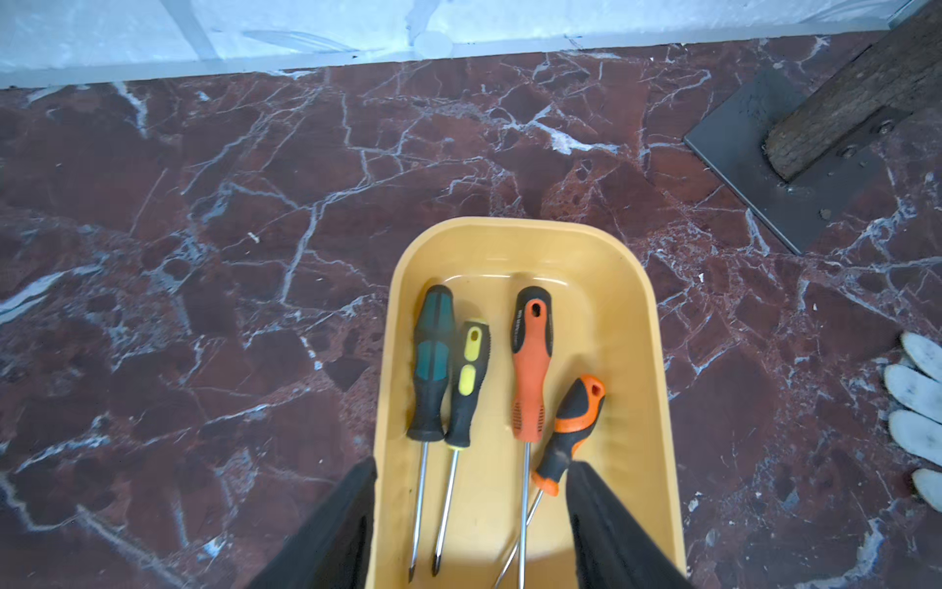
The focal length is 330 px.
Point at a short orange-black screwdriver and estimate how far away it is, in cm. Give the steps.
Location: (571, 434)
Edges: (526, 516), (595, 378)
Apparent span = √((595 − 526)² + (516 − 378)²) = 154 px
Real span ≈ 10.2 cm
Depth = focal length × real span / apparent span = 330 × 10.2 / 154 = 21.9 cm
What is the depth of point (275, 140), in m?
0.291
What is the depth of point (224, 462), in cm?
22.6
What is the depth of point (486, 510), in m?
0.227
